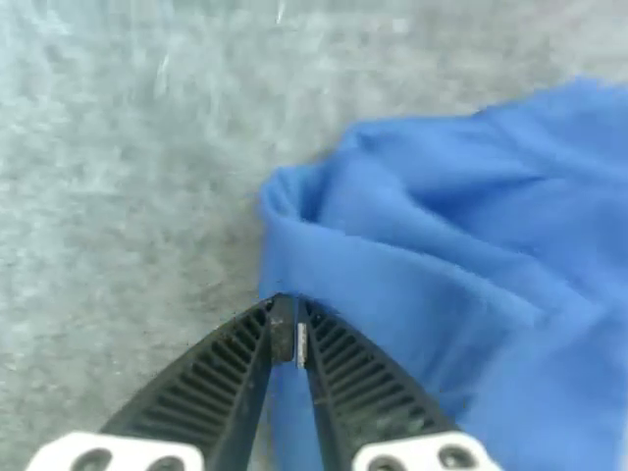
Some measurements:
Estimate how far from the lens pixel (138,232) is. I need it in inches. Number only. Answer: 5.2
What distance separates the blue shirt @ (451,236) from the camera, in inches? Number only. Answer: 5.4
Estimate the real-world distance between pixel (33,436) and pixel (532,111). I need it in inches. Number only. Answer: 7.3
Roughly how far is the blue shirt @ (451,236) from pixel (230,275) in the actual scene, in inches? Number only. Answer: 2.8
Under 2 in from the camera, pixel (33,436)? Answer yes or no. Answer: No
